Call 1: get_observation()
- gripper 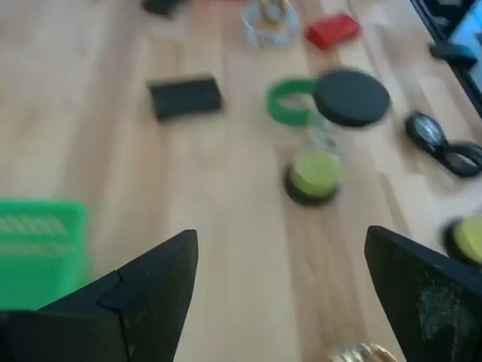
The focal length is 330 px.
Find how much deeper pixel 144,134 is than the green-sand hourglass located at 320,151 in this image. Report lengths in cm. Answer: 4.6 cm
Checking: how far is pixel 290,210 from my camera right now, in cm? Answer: 25.5 cm
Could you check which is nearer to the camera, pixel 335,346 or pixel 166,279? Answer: pixel 166,279
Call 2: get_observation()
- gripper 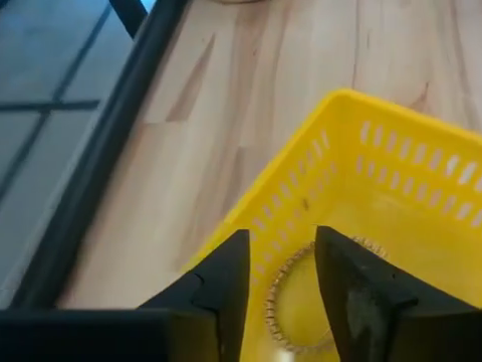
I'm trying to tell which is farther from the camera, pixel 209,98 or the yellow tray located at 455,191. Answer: pixel 209,98
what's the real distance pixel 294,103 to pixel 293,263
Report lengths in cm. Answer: 12.0 cm
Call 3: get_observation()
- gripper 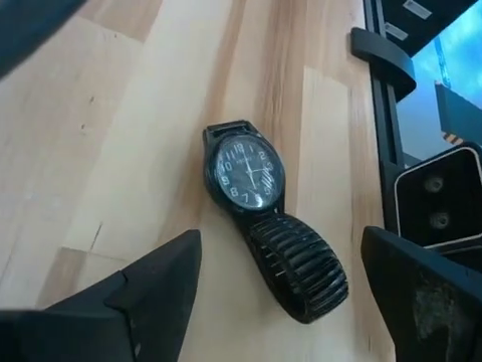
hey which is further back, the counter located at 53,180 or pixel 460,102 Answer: pixel 460,102
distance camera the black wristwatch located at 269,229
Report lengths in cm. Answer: 12.2 cm
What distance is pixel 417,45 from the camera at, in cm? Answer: 51.3 cm
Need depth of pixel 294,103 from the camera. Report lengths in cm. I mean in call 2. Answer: 23.7 cm
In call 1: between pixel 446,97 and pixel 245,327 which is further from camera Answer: pixel 446,97
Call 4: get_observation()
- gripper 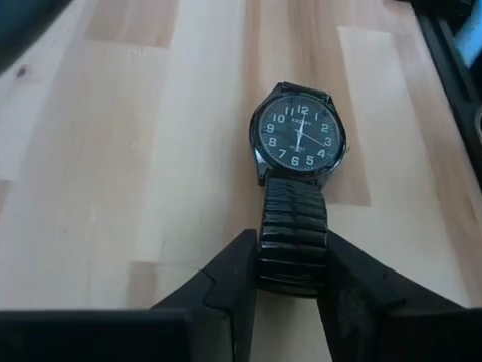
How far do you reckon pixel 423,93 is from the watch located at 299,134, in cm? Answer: 8.9 cm
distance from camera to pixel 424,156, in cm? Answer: 14.2 cm
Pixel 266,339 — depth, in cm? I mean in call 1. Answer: 20.2 cm
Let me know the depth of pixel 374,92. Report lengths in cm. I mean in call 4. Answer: 15.8 cm
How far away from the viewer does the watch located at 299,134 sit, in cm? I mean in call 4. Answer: 11.7 cm
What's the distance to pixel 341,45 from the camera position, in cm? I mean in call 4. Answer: 17.2 cm
